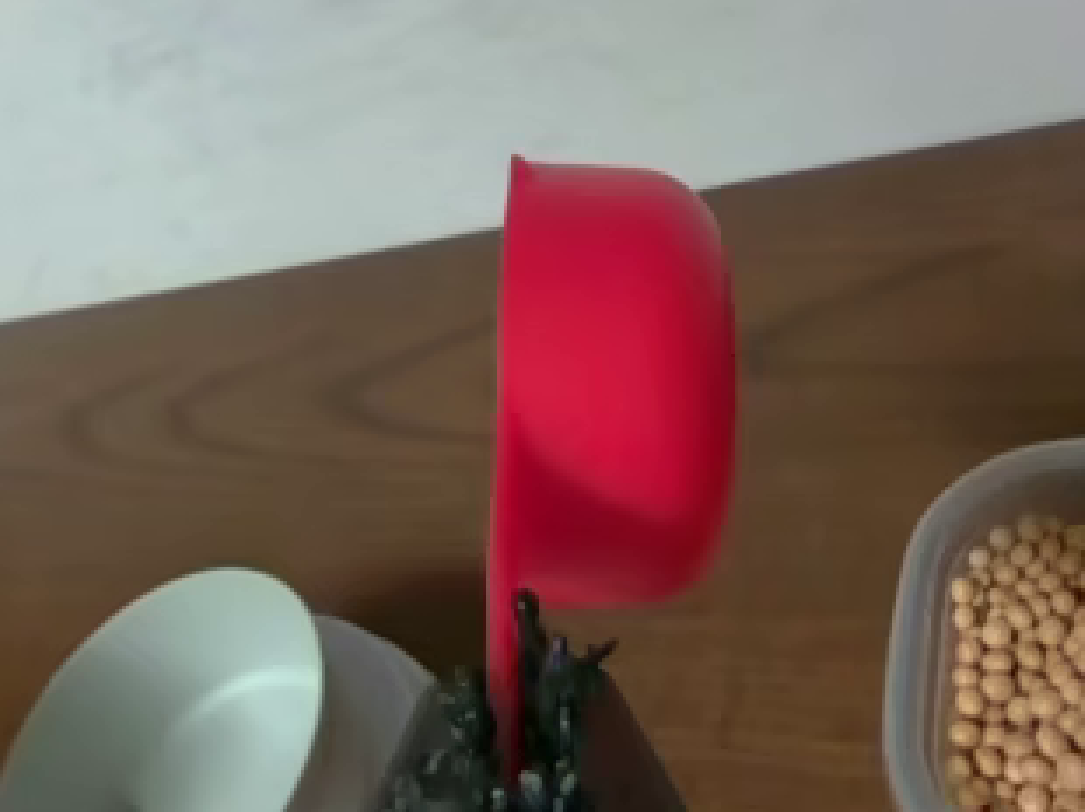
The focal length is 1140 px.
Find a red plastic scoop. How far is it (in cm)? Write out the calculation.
Pixel: (617, 337)
Opposite edges: (496, 454), (731, 465)
Size in the image = √((731 - 496)² + (465 - 454)²) = 235 px
Actual size ≈ 2.1 cm
Depth = focal length × actual size / size in the image = 1140 × 2.1 / 235 = 10.2 cm
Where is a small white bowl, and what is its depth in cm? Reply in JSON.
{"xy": [173, 806], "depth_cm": 37.0}
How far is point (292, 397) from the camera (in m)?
0.57
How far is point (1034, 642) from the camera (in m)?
0.26
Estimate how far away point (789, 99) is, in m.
0.48
